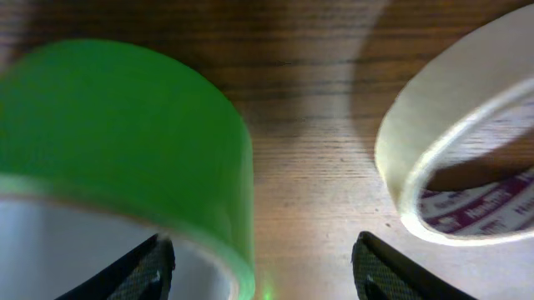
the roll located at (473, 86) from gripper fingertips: 0.079m
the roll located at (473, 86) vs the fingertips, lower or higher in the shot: higher
